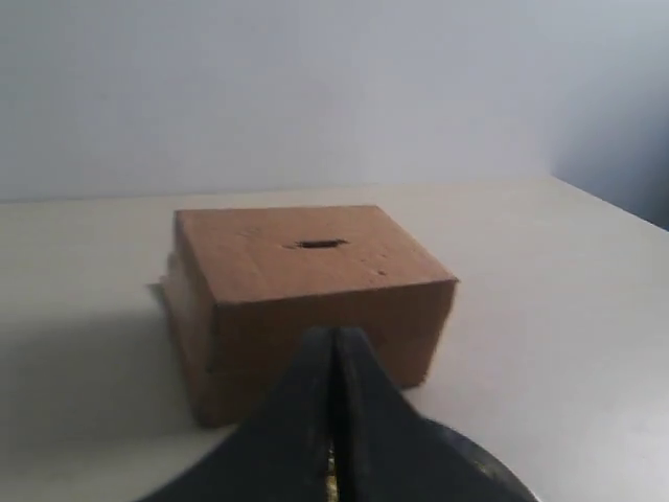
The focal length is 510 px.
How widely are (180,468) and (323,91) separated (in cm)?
51.9

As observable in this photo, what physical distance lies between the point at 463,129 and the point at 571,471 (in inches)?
23.42

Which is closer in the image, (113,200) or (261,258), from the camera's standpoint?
(261,258)

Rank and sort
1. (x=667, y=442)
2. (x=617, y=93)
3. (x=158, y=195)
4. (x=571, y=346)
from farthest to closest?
(x=617, y=93) > (x=158, y=195) > (x=571, y=346) > (x=667, y=442)

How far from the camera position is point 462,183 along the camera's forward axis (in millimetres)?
931

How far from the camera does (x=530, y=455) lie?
15.41 inches

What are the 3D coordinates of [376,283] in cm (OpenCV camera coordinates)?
(3.2, 4.1, 37.1)

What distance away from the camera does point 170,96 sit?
62.4 centimetres

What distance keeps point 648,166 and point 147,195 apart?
110.2 cm

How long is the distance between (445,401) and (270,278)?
0.623 ft

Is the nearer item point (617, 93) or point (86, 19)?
point (86, 19)

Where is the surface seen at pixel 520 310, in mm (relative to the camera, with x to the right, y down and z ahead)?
(207, 91, 573)

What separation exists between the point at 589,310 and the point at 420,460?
60.8cm

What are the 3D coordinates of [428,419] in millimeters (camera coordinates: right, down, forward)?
(74, 149, 403)

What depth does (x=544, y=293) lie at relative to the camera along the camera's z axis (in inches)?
24.35

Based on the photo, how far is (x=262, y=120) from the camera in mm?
694

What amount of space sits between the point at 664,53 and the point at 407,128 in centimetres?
58.8

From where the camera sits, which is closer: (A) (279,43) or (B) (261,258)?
(B) (261,258)

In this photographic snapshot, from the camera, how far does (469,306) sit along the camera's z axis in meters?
0.562

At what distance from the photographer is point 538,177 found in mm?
1026

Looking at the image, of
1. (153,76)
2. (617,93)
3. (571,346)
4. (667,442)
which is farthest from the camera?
(617,93)

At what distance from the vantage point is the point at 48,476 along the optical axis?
312 mm

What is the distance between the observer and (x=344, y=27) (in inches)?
26.77
